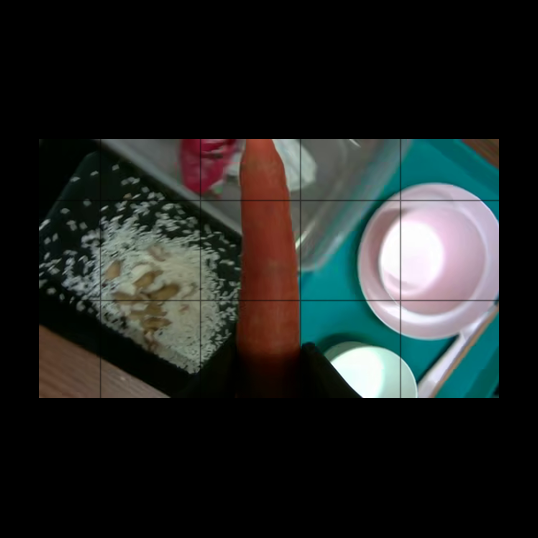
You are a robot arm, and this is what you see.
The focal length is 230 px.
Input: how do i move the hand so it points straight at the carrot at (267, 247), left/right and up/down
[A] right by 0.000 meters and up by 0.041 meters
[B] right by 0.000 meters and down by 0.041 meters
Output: [A]
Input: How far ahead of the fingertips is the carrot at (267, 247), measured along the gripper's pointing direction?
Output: 0.011 meters
